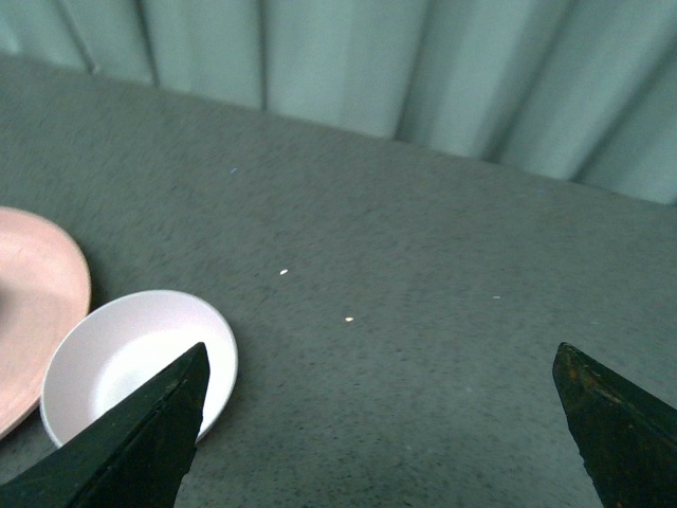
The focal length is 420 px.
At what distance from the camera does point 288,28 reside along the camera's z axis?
1.454 ft

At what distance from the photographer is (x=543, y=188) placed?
0.519 meters

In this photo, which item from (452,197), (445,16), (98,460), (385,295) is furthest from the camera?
(452,197)

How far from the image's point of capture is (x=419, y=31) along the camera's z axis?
423 mm

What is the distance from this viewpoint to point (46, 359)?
32.5 centimetres

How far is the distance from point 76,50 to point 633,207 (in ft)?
2.339

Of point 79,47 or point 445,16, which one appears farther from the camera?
point 79,47

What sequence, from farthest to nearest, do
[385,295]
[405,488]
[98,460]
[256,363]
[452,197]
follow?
1. [452,197]
2. [385,295]
3. [256,363]
4. [405,488]
5. [98,460]

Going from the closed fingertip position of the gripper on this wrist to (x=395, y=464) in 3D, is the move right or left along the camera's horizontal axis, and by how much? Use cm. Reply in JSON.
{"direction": "right", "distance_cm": 3.2}

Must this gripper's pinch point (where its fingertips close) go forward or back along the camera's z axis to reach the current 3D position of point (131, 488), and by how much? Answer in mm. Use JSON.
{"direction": "back", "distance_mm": 34}

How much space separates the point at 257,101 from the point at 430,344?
0.366m

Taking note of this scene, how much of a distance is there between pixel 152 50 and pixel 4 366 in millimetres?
380

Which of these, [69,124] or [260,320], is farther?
[69,124]

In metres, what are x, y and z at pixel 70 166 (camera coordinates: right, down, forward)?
(-0.300, -0.103, 0.467)

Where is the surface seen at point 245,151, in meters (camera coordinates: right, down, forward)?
(-0.112, -0.129, 0.507)

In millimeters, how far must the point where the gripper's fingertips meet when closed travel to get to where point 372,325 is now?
274

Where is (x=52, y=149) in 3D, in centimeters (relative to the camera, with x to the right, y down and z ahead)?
(-33.0, -12.6, 48.1)

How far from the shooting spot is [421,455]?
306 millimetres

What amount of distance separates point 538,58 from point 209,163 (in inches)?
15.07

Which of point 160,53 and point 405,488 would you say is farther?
point 160,53

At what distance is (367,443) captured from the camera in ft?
1.011

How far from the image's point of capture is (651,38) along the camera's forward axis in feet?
1.294

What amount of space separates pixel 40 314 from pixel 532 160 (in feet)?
1.819

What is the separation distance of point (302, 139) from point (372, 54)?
0.138 meters

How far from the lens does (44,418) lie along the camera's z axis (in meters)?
0.260

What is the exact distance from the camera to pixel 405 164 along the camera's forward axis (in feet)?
1.715

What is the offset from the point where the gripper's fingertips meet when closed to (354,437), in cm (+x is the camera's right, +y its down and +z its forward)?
(0.4, 10.9, 21.0)
